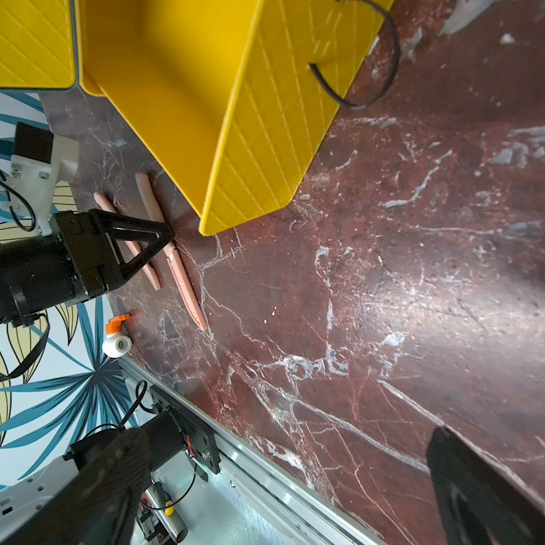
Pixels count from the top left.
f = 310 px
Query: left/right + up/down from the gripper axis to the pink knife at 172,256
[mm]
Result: left by 124, down by 50
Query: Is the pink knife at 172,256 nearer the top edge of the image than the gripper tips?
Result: yes
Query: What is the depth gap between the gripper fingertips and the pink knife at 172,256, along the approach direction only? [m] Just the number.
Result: 0.239
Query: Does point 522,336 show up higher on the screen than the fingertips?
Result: yes
